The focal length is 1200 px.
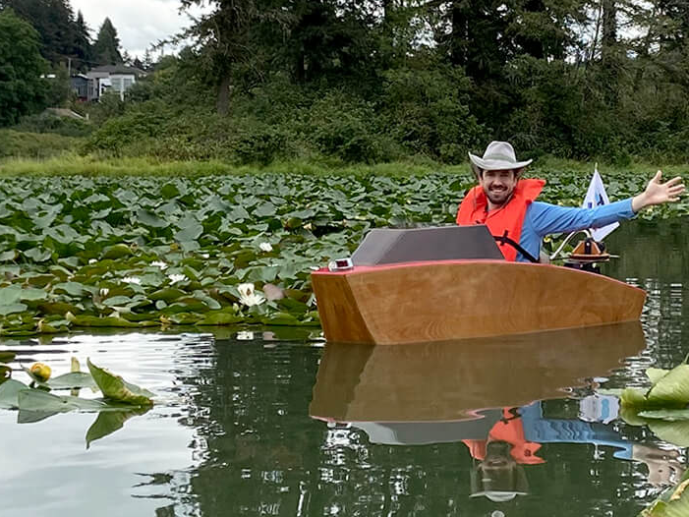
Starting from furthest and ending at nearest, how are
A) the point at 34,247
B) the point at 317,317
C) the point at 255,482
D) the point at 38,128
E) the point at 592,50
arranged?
1. the point at 38,128
2. the point at 592,50
3. the point at 34,247
4. the point at 317,317
5. the point at 255,482

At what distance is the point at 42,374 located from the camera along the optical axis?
458 cm

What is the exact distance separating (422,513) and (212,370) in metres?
2.23

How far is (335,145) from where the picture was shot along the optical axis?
25288 mm

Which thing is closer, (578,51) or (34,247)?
(34,247)

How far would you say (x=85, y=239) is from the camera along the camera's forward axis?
896cm

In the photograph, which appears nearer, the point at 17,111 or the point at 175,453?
the point at 175,453

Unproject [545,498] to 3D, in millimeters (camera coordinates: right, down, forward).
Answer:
(546, 648, 3295)

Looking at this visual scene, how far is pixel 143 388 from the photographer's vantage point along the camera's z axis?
472cm

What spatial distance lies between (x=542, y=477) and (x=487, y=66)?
2543 centimetres

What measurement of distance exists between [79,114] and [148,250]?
5281 centimetres

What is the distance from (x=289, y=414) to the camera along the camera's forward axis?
4.46 m

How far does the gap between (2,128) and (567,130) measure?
36.3 m

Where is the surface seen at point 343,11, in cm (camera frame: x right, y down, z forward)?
(-3, -564, 2732)

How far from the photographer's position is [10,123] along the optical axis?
206ft

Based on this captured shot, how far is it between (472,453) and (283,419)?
2.64 feet

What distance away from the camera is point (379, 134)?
2595 centimetres

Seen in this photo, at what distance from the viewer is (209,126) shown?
86.4 feet

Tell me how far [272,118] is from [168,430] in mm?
22497

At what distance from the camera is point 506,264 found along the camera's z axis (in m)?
5.89

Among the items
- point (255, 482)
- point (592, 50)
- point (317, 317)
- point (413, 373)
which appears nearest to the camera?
point (255, 482)

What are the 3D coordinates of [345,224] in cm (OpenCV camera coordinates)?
(2, -33, 1171)

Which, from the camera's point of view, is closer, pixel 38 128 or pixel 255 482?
pixel 255 482
